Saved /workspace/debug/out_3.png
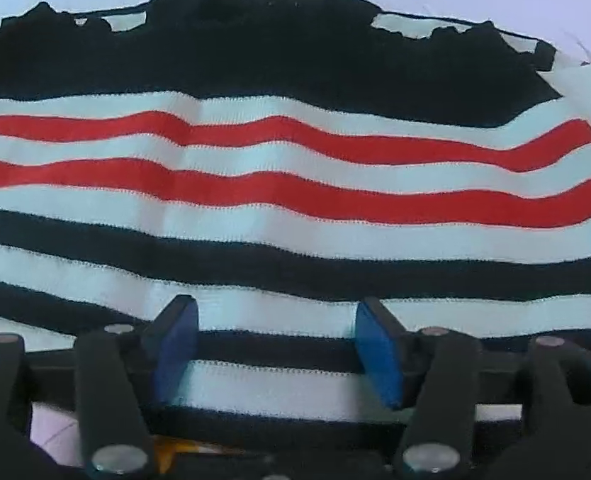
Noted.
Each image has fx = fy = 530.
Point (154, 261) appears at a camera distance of 20 centimetres.
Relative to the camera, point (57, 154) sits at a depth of 23 centimetres.
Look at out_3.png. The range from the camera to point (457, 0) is 36 centimetres.
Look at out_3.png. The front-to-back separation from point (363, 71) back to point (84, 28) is 5 centimetres.
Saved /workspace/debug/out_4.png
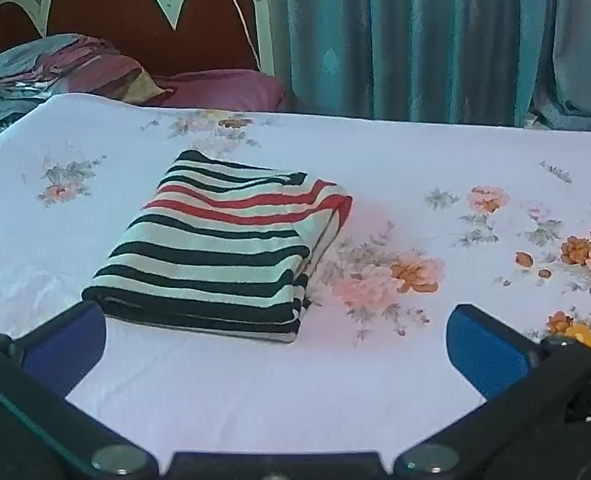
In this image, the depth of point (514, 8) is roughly 157 centimetres.
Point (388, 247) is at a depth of 60 centimetres.
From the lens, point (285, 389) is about 45 centimetres away.
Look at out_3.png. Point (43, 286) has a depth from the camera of 19 centimetres.
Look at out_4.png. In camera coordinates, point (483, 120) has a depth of 180 centimetres.
